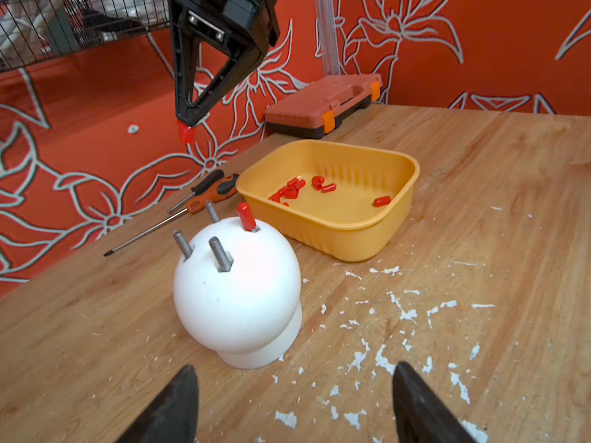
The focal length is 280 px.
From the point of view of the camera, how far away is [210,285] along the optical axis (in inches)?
8.72

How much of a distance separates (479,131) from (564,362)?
1.331 feet

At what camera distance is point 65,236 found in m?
0.515

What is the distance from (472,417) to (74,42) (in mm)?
563

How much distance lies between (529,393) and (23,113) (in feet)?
2.283

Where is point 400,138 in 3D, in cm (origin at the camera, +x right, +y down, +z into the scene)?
(20.9, -15.4, 56.4)

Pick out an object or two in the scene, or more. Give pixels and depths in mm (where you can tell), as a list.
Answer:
- fitted sleeve [245,217]: 243 mm
- yellow tray [342,242]: 325 mm
- held sleeve [186,134]
- white dome [237,295]: 220 mm
- table [539,191]: 366 mm

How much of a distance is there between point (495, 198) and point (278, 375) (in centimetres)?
34.0

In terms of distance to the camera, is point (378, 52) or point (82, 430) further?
point (378, 52)

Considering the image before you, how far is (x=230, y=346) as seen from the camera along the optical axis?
234mm

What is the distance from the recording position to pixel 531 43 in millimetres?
544

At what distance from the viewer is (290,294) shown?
0.246 m

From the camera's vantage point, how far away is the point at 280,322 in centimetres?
24.3

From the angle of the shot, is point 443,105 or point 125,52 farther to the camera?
point 443,105

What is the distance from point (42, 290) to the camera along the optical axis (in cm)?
44.2

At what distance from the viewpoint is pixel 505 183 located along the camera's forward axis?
0.394m

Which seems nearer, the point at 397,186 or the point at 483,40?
the point at 397,186

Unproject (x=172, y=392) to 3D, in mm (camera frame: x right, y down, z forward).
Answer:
(-35, 45, 80)
